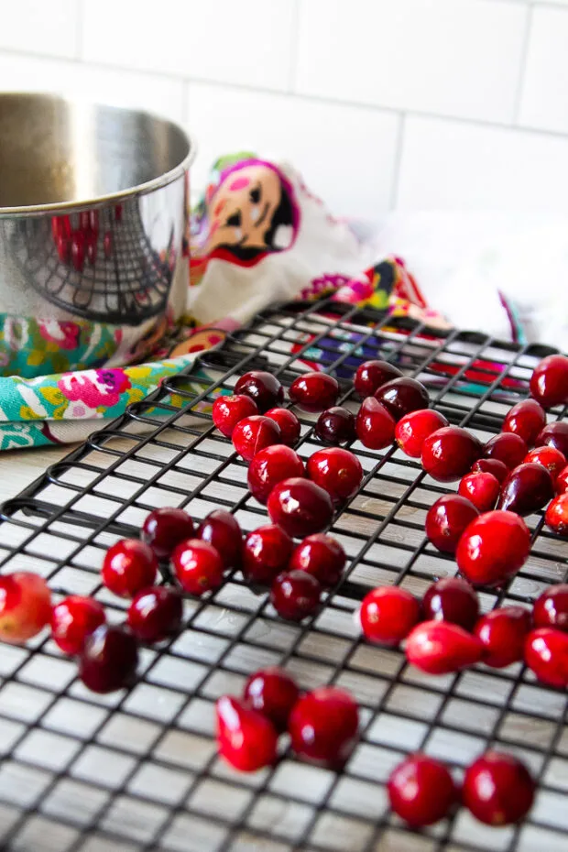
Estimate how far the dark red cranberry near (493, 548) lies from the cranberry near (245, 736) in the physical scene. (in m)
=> 0.089 metres
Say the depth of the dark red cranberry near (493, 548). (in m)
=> 0.405 metres
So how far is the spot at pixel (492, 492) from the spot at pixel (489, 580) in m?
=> 0.042 metres
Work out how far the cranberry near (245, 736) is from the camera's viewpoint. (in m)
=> 0.350 metres
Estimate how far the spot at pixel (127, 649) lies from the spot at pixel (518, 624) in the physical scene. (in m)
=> 0.091 metres
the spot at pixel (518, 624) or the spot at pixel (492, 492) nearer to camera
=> the spot at pixel (518, 624)
